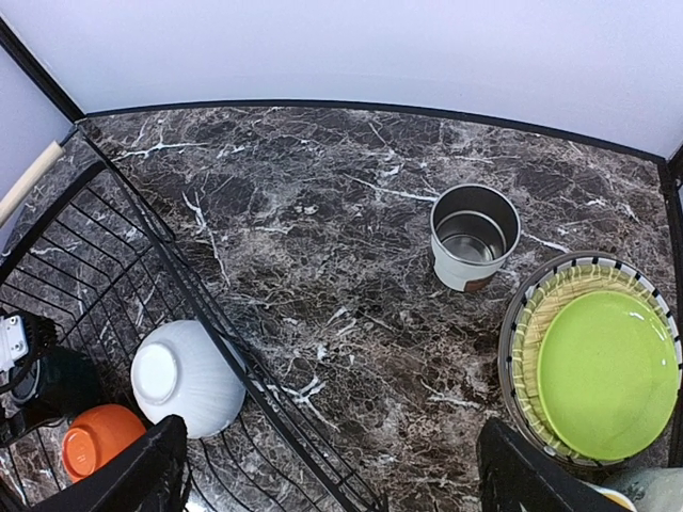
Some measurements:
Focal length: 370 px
1. Which side of the cup are the jaws on in the picture, left or right?
right
2. What sideways direction in this view does the bowl at pixel column 181, row 376 need to be moved for it to be in line with the gripper?
right
3. Which direction must the lime-green plate at pixel column 608, row 368 be moved, horizontally, to be centred in the photograph?
left
